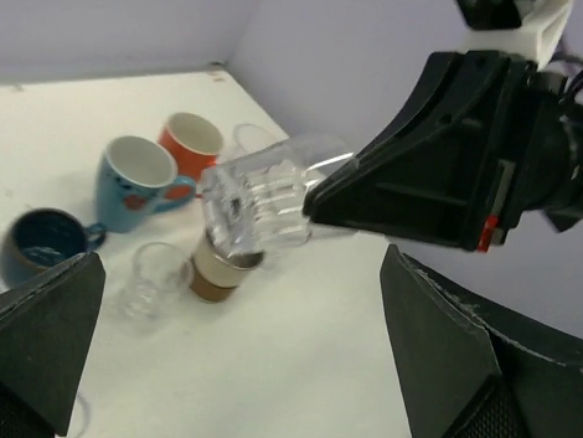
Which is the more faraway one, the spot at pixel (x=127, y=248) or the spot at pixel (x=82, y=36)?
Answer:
the spot at pixel (x=82, y=36)
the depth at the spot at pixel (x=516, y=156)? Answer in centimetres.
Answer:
around 24.6 centimetres
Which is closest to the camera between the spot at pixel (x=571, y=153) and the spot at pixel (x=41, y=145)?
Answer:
the spot at pixel (x=571, y=153)
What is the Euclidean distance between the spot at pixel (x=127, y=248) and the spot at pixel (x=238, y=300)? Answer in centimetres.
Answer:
around 15.3 centimetres
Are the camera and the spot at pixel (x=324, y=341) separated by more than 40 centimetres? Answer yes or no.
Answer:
yes
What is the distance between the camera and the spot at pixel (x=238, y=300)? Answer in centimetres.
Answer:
around 61.3 centimetres
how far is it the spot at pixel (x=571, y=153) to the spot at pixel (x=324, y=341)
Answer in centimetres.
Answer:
around 44.0 centimetres
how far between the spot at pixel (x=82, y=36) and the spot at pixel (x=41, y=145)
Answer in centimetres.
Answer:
around 21.3 centimetres
